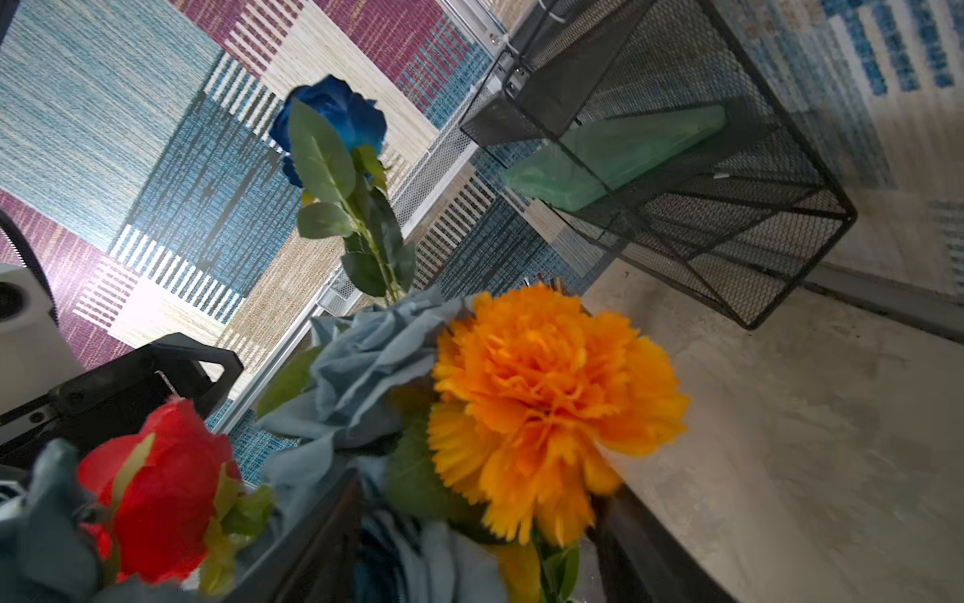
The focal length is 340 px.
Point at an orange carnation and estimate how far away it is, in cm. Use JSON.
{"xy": [550, 380], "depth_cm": 8.5}
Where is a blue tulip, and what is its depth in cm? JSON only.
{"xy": [353, 114], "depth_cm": 21.7}
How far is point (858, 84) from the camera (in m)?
0.226
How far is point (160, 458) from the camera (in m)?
0.140
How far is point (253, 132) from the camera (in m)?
0.568
